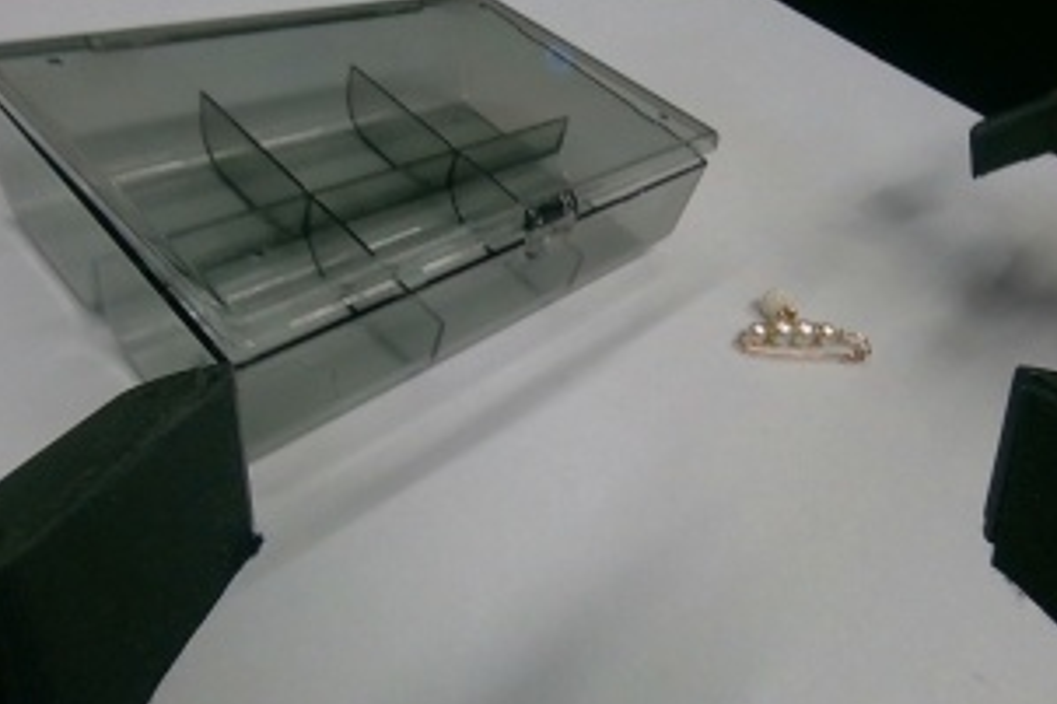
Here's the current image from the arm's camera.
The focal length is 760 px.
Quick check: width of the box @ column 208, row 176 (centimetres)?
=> Around 19.8 cm
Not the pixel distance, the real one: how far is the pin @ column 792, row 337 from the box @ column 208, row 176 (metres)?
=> Around 0.212 m
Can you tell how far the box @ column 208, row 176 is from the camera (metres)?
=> Around 0.254 m
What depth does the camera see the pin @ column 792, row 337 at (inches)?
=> Around 11.0 in
